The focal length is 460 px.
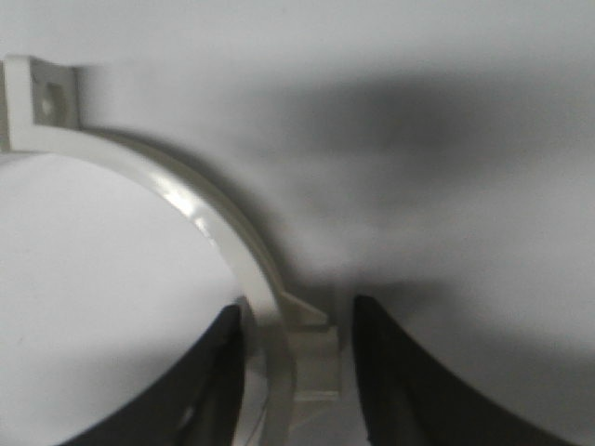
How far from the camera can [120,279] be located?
0.410 feet

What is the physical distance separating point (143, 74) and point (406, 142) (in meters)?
0.069

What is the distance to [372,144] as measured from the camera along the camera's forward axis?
11.8cm

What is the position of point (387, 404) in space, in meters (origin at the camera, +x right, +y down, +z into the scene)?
(0.020, 0.042, 0.102)

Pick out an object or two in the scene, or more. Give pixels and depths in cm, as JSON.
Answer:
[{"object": "clamps", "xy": [200, 218], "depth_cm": 10.2}]

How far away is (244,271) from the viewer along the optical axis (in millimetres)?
103

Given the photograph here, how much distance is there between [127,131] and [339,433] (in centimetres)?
10.0

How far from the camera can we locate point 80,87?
0.384 ft

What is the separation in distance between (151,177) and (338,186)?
4.7cm

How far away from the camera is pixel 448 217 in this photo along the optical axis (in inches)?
4.73

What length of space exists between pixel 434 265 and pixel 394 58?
5.4 cm

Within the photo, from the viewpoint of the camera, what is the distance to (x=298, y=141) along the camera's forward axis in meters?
0.118

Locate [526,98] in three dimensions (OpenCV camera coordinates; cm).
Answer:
(5.8, -2.8, 11.6)

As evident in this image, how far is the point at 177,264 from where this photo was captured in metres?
0.124

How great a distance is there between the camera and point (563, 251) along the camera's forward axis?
120 millimetres

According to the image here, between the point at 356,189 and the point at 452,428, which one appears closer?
the point at 452,428

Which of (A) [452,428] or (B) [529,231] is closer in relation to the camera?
(A) [452,428]
